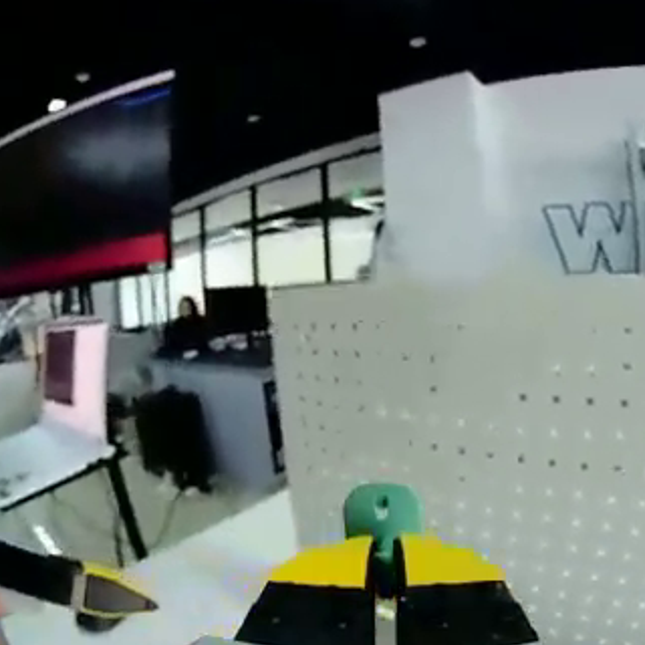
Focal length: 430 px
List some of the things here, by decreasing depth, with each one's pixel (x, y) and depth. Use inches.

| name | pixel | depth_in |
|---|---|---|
| black computer monitor | [240, 309] | 119.6 |
| black office chair | [170, 428] | 94.6 |
| gray desk | [236, 400] | 92.0 |

